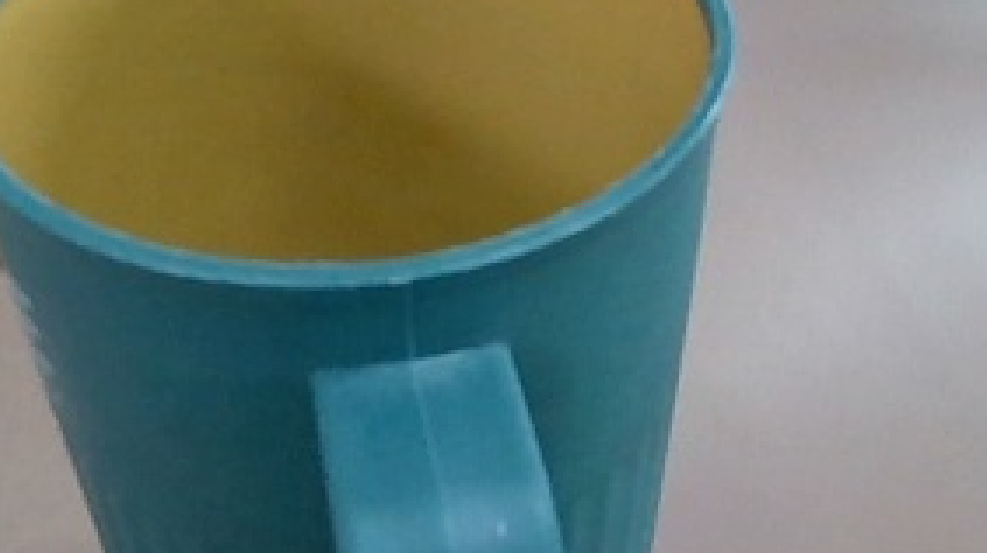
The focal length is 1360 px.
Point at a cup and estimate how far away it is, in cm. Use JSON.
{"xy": [330, 127], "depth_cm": 18.0}
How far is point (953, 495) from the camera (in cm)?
64.1
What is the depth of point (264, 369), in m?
0.113
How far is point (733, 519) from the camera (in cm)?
50.5
